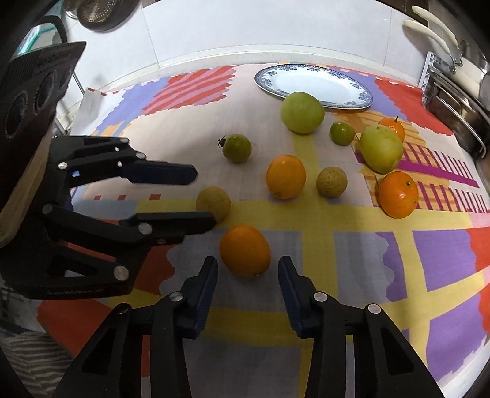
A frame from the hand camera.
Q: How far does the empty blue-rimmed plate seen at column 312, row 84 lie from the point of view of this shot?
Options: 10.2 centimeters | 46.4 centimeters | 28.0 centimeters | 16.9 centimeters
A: 28.0 centimeters
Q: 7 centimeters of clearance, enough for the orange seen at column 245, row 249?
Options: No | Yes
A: Yes
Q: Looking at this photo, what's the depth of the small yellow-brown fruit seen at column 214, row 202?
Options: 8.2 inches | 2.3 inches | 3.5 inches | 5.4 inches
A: 5.4 inches
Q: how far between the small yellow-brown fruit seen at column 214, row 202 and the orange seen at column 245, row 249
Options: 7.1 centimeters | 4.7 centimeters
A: 4.7 centimeters
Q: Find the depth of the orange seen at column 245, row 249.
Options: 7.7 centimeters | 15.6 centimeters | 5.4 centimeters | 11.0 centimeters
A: 11.0 centimeters
